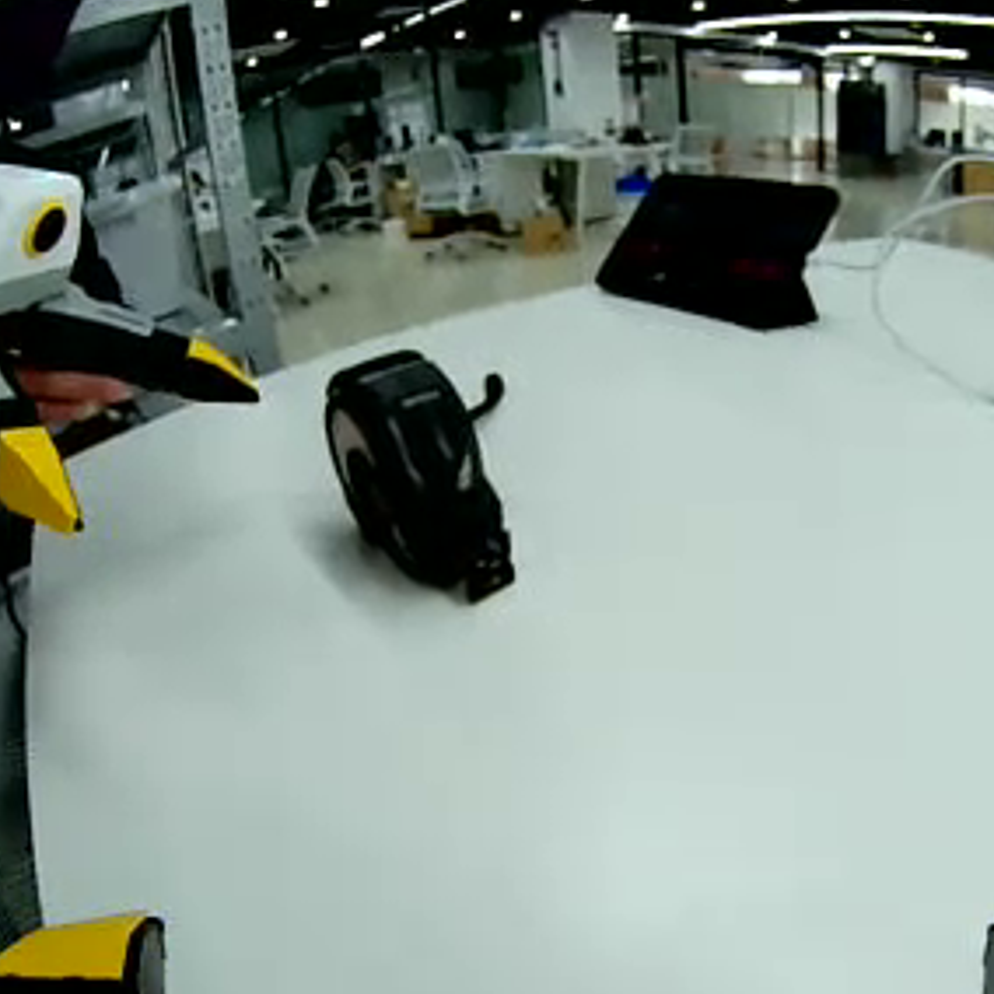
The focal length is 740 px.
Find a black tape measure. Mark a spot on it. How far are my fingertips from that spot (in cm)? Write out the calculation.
Where the fingertips would meet: pixel (601, 897), depth ≈ 12.5 cm
Black tape measure: pixel (400, 425), depth ≈ 27.7 cm
Ahead = object depth - fingertip depth = 27.7 - 12.5 = 15.2 cm
Right of the fingertips ≈ -7.3 cm
Down from the fingertips ≈ -11.3 cm
Straight-line distance = √(ahead² + right² + down²) = √(15.2² + (-7.3)² + (-11.3)²) = 20.3 cm
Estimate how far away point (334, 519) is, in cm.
35.1
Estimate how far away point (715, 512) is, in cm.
32.9
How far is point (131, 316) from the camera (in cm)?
31.1
